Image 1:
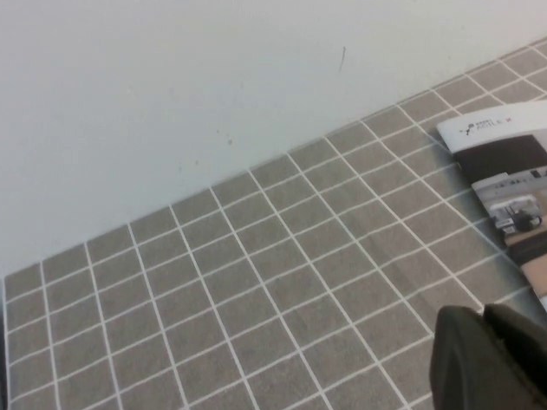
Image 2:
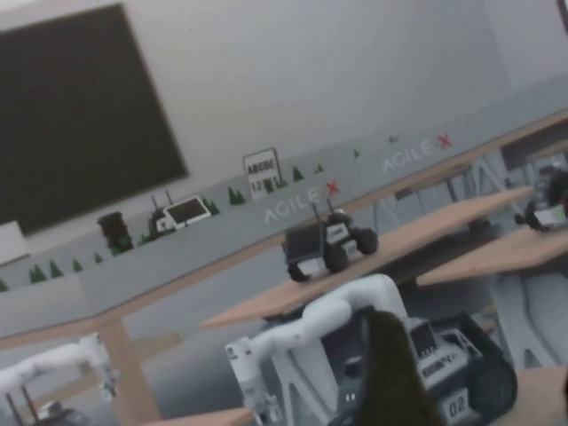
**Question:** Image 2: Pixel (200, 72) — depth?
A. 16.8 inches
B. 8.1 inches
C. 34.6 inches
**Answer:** A

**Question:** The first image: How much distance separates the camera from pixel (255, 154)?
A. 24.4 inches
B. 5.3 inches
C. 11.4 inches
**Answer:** A

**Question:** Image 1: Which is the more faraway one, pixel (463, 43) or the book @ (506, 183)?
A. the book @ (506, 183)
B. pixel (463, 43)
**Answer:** B

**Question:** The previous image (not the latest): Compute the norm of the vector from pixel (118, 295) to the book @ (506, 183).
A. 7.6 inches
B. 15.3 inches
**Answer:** B

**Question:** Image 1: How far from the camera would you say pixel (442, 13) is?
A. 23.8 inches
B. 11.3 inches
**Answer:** A

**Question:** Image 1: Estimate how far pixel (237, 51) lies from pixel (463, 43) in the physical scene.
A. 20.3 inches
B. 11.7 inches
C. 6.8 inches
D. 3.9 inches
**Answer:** B

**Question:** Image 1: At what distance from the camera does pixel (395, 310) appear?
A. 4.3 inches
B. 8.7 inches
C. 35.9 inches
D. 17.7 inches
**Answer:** D

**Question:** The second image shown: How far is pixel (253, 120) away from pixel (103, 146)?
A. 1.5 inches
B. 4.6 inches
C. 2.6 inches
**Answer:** B

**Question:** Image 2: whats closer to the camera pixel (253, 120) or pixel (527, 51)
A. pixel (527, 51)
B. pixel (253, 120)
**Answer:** B

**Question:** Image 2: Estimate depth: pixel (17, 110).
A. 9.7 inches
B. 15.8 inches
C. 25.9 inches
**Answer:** B

